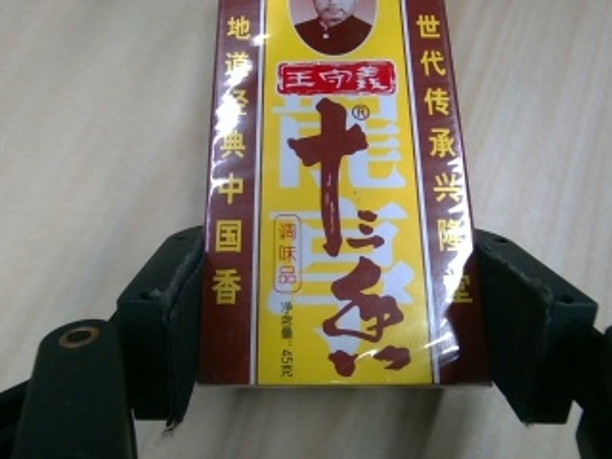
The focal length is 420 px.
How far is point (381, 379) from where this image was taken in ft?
0.239

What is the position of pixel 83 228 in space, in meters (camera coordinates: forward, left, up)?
(0.116, 0.063, 0.000)

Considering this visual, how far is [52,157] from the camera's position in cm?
12.2

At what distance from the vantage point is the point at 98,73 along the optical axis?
13.0cm

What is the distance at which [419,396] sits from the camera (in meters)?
0.104

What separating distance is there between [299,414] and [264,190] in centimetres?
5.8

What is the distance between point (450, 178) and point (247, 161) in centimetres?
4.1

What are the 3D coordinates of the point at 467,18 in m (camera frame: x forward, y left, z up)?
(0.134, -0.052, 0.068)

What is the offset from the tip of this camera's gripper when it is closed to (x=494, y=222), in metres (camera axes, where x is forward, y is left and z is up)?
(0.002, -0.045, 0.009)

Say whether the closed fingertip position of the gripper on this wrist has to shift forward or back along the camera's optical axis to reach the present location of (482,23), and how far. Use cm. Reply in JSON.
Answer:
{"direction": "forward", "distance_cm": 2.0}

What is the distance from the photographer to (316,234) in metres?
0.080

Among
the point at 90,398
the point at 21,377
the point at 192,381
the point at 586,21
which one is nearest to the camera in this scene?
the point at 90,398

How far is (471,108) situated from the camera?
0.412ft

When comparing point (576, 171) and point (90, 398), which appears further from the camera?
point (576, 171)

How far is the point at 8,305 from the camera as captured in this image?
4.34 inches

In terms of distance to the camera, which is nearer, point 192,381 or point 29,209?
point 192,381

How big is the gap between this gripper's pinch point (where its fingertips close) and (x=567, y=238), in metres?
0.064

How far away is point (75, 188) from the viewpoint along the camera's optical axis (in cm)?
11.9

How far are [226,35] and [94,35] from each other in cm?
6.8

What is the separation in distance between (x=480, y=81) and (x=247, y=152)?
84 mm

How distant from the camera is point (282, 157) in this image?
0.085m

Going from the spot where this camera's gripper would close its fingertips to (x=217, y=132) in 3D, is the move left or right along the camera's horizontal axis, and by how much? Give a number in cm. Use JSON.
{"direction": "left", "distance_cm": 2.6}

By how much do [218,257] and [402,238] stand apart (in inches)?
1.39

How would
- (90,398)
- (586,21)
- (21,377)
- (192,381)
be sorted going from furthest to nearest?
(586,21)
(21,377)
(192,381)
(90,398)

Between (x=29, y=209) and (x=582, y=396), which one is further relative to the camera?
(x=29, y=209)

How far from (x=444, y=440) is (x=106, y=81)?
0.462 feet

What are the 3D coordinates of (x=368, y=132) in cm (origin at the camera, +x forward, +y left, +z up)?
(8.6, -1.3, 2.0)
